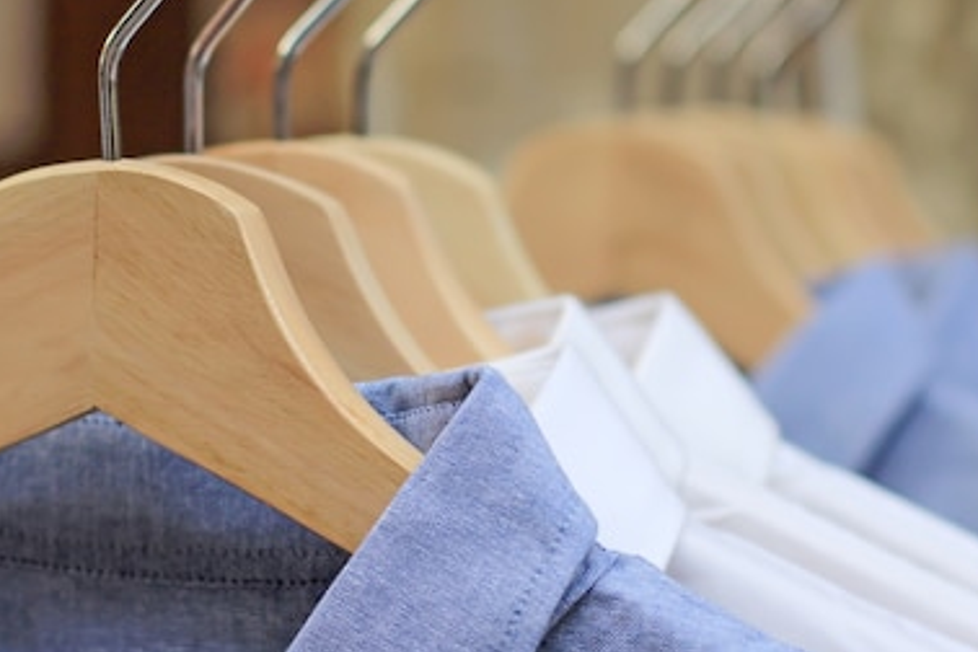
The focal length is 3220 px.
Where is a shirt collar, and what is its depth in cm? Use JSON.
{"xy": [596, 425], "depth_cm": 82.5}
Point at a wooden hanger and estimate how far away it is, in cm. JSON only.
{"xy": [104, 337], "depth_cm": 79.8}
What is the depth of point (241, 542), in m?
0.85
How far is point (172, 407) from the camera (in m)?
0.79
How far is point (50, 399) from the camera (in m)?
0.81
